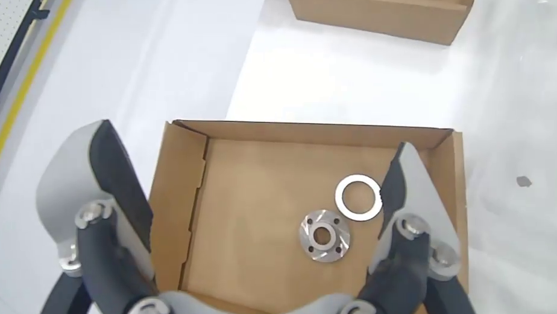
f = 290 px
1. Quick one: is the round metal flange @ (319,221) under 8.3 cm wide?
yes
2. The round metal flange @ (319,221) — depth? Report lengths in centimetres. Round it.
32
